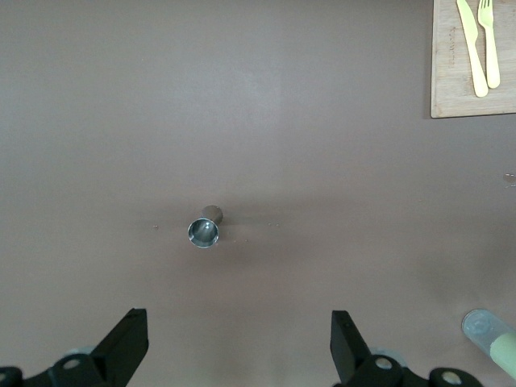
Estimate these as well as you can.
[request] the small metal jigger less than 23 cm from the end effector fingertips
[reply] no
